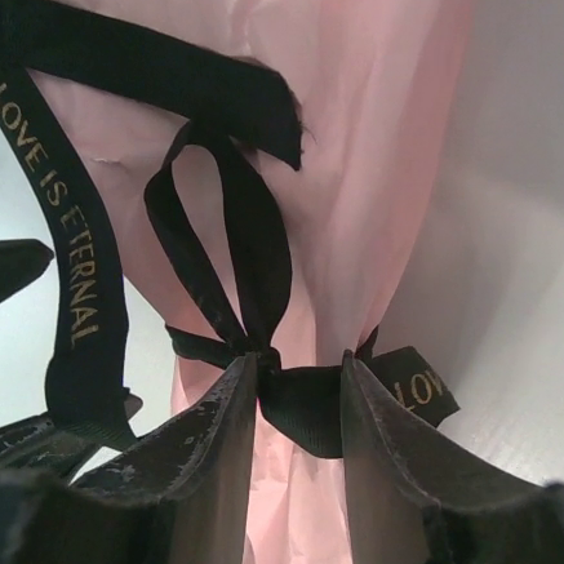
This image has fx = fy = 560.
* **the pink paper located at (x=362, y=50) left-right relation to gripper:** right
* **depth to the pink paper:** 6 inches
